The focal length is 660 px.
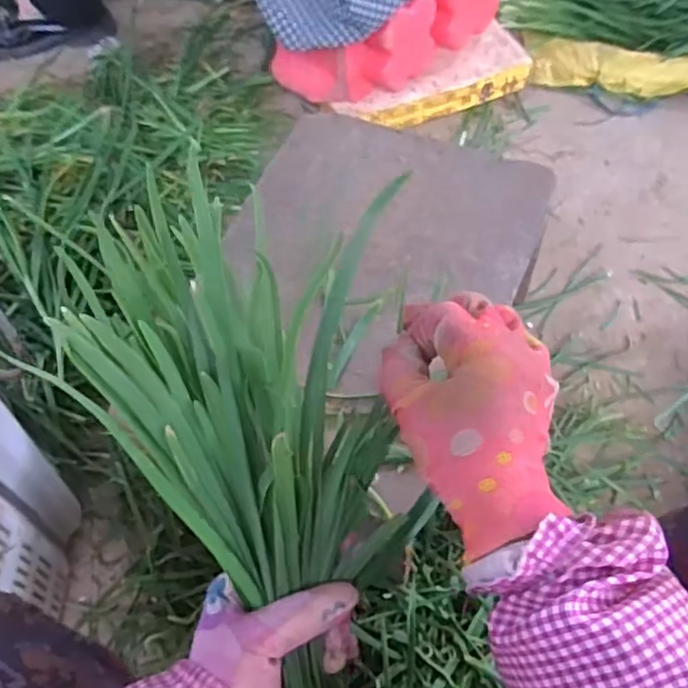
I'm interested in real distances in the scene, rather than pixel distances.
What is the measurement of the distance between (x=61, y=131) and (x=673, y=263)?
86.1 centimetres

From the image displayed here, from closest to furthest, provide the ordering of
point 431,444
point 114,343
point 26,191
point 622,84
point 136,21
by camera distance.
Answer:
1. point 114,343
2. point 431,444
3. point 26,191
4. point 622,84
5. point 136,21

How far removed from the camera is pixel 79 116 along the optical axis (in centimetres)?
99.6

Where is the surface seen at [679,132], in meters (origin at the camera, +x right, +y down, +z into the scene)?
(0.528, -0.317, 1.092)

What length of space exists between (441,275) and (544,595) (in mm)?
408

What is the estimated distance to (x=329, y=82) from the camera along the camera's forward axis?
3.524 ft

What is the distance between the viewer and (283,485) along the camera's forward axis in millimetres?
302

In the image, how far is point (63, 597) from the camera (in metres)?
0.680

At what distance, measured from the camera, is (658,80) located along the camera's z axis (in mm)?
1114

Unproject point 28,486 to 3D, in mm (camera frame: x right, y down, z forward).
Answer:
(-293, 140, 618)

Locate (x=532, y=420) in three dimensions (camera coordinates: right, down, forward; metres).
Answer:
(0.092, 0.040, 0.317)

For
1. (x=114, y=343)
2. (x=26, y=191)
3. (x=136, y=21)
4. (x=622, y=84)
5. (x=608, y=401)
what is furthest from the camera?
(x=136, y=21)

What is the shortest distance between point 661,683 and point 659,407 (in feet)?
2.024

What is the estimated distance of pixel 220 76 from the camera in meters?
1.158

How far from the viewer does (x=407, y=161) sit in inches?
29.15

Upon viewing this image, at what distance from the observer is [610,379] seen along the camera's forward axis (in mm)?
832

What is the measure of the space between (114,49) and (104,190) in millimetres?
303

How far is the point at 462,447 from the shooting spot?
30.8 cm

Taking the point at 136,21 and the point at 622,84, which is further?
the point at 136,21

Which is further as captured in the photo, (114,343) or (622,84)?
(622,84)

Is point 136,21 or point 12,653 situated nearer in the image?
point 12,653

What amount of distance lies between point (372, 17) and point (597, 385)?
0.546 meters

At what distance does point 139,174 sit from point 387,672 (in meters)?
0.719
